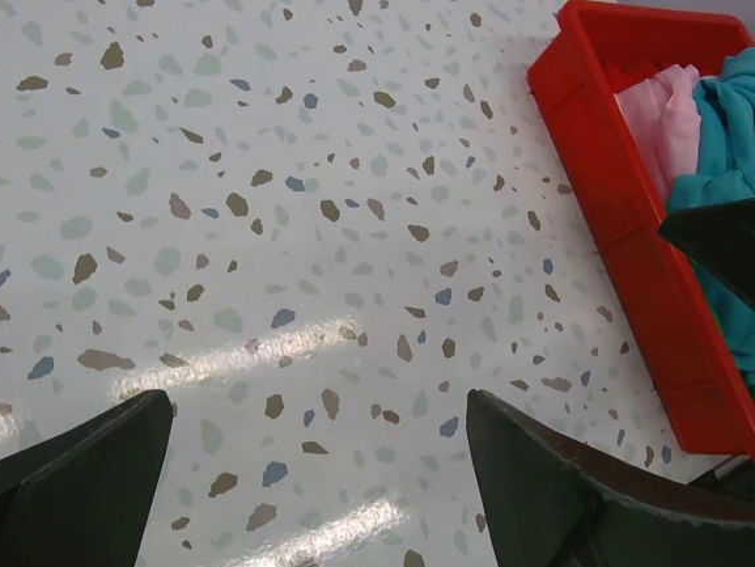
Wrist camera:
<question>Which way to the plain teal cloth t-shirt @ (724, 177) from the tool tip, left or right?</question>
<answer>right</answer>
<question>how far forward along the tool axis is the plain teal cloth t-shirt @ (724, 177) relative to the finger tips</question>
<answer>28.4 centimetres</answer>
